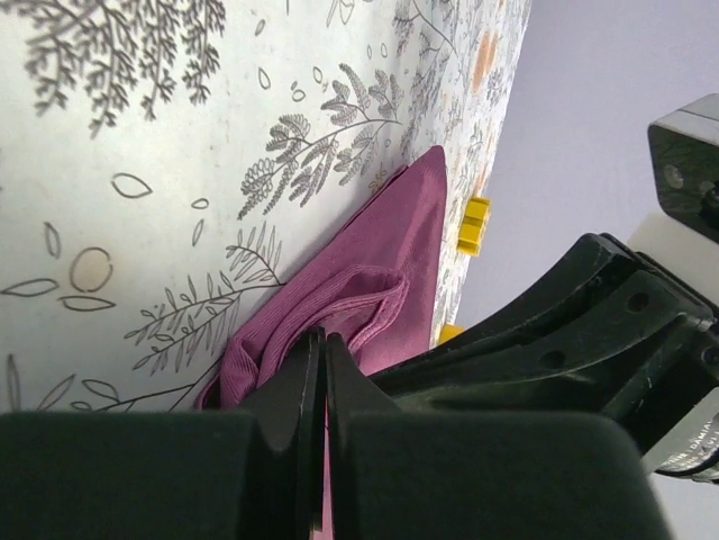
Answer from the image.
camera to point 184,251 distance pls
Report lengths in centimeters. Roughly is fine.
Roughly 9 centimeters.
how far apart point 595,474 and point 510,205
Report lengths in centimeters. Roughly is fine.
Roughly 66 centimeters.
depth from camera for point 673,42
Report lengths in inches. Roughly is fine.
Roughly 21 inches.
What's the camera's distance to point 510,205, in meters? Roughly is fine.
Roughly 0.66 meters.
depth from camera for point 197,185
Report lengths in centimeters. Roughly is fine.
Roughly 9 centimeters.
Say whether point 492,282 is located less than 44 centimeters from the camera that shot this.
No.
